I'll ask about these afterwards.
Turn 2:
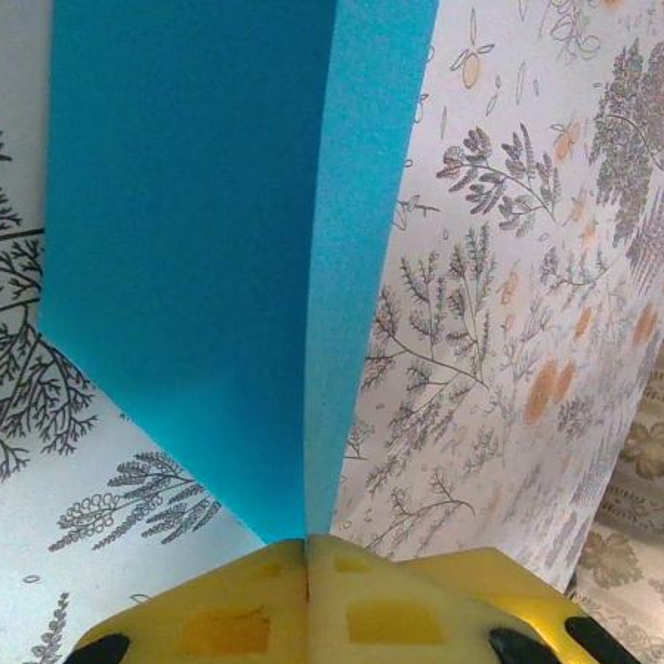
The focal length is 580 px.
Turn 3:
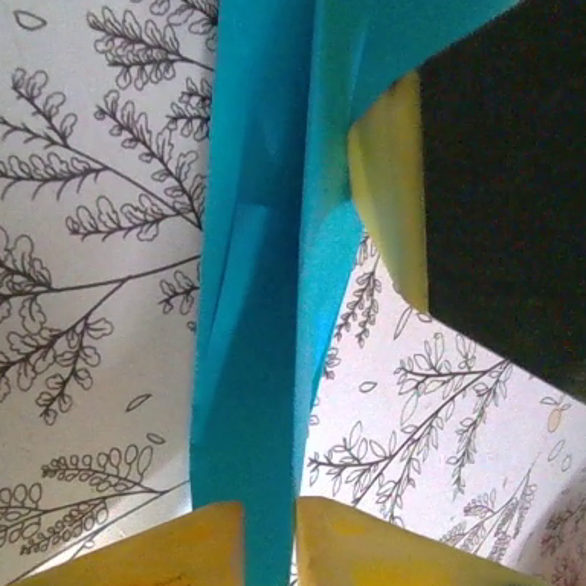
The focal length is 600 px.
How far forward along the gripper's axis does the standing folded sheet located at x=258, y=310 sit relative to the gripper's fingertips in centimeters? 3.3
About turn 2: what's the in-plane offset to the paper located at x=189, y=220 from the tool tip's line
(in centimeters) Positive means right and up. -1.7, 5.4
